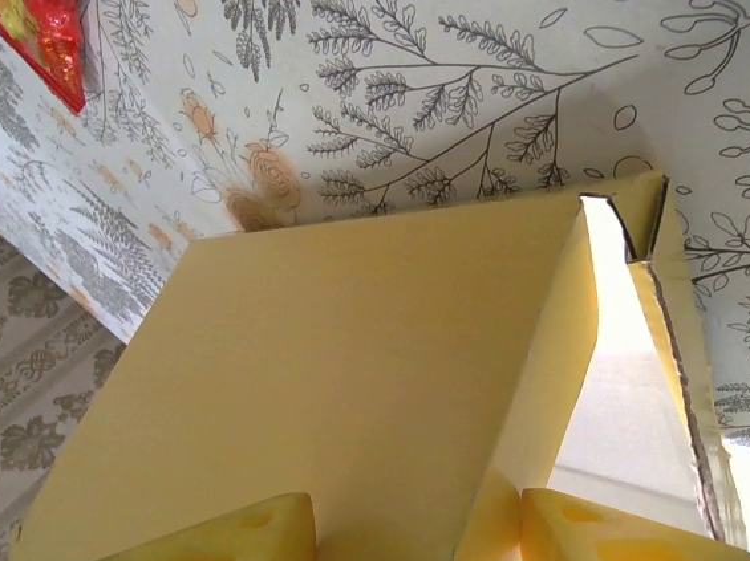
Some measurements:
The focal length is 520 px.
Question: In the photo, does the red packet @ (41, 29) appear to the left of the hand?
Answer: Yes

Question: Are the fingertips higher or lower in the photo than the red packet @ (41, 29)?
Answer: Lower

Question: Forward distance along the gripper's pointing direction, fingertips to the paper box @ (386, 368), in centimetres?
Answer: 3.0 centimetres

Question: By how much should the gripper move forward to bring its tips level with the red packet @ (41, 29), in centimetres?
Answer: 15.5 centimetres

